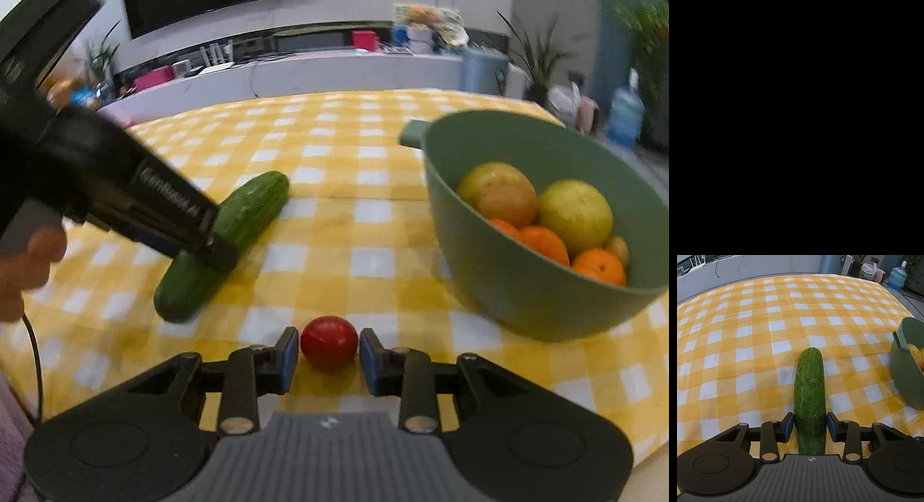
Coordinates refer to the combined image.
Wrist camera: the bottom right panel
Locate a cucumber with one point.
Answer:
(809,399)

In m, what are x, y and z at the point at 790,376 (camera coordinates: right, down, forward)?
(-0.014, -0.002, 0.201)

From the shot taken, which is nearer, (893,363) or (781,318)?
(893,363)

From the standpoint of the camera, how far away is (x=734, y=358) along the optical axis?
20.8cm

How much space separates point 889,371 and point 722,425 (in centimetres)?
28.2

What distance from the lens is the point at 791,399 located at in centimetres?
18.6

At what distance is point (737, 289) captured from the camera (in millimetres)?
315

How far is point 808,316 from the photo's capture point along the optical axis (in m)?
0.27

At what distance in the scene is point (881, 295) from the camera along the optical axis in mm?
386

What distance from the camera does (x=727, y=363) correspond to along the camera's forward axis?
7.98 inches

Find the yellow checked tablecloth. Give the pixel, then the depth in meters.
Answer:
(754, 340), 0.228 meters

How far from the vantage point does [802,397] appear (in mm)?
143

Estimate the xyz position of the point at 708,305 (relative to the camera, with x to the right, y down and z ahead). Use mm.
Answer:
(-245, -191, 278)

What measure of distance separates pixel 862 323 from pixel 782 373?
21.4cm

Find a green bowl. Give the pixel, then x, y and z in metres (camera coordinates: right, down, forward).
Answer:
(904, 384), at (0.160, 0.008, 0.177)

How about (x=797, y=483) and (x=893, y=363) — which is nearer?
(x=797, y=483)

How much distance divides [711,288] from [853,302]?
155.2 centimetres

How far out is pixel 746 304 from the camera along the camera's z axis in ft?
0.92

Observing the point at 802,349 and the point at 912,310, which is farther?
the point at 912,310

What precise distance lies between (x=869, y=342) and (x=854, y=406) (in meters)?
0.14
